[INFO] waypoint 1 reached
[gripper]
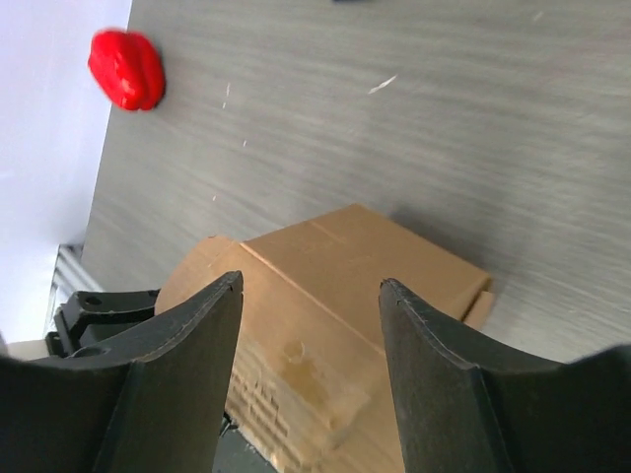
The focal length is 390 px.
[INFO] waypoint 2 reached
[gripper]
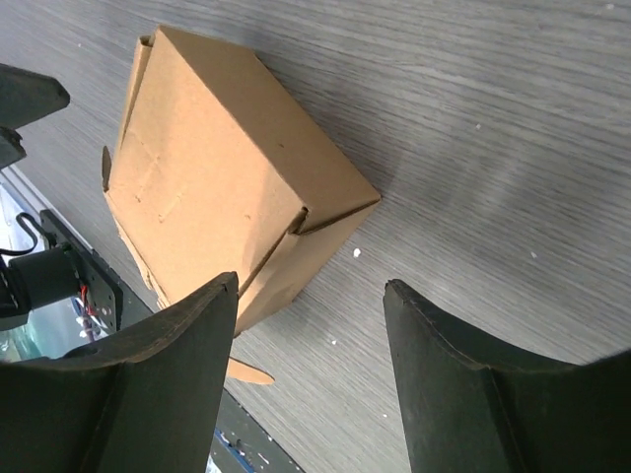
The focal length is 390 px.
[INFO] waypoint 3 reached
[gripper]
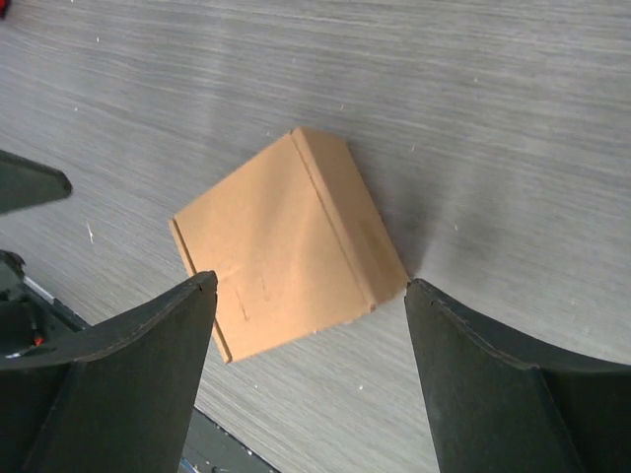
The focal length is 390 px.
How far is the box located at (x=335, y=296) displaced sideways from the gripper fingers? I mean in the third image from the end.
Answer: The side-to-side move that centers the gripper on the box located at (x=335, y=296) is 1.1 centimetres to the right.
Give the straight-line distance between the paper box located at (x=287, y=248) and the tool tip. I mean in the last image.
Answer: The gap from the gripper tips to the paper box located at (x=287, y=248) is around 6.0 centimetres.
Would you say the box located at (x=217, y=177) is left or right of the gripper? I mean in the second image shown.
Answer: Relative to the end effector, the box located at (x=217, y=177) falls on the left.
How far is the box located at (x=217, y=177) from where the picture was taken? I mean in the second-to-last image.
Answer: Measured from the camera, the box located at (x=217, y=177) is 15.9 centimetres away.
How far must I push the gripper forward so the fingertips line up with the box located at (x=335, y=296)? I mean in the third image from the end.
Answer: The gripper's remaining advance to be level with the box located at (x=335, y=296) is 1.2 centimetres.
